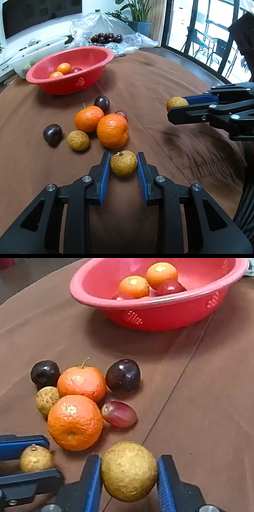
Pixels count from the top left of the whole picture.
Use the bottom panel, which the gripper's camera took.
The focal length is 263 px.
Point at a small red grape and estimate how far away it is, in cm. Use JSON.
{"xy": [119, 414], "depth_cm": 18.3}
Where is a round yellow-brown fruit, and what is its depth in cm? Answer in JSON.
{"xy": [129, 472], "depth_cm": 10.8}
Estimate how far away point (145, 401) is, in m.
0.21
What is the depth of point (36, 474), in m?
0.15
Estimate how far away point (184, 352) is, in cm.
23.3
